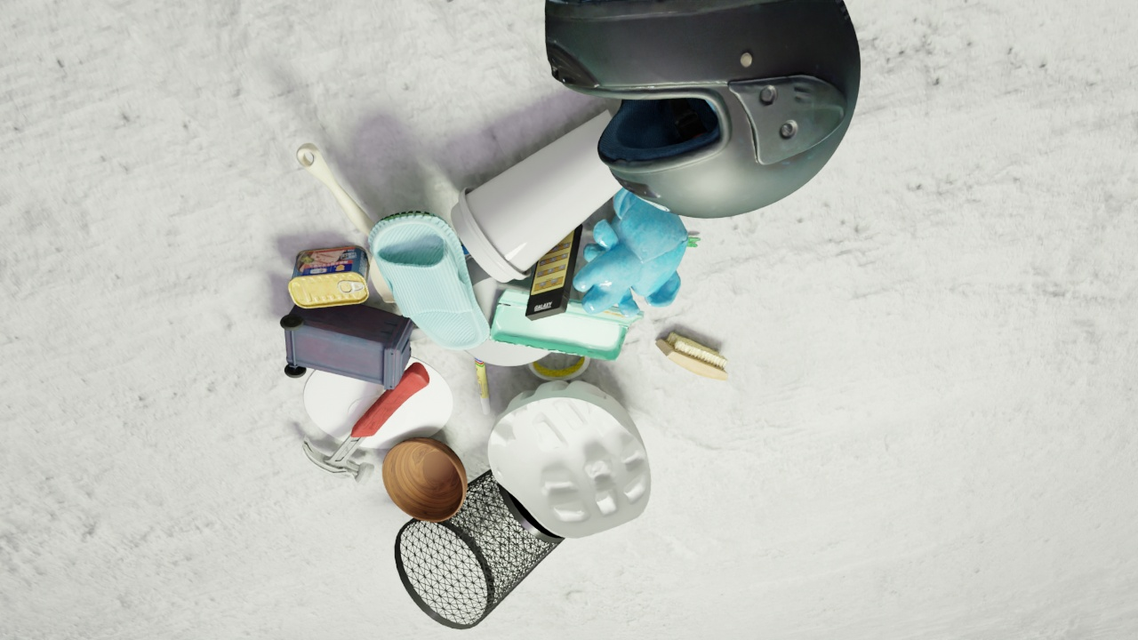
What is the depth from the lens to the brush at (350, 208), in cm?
98.7
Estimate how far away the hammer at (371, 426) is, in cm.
123.6
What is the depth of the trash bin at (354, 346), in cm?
111.2
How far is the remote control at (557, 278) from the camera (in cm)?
101.5
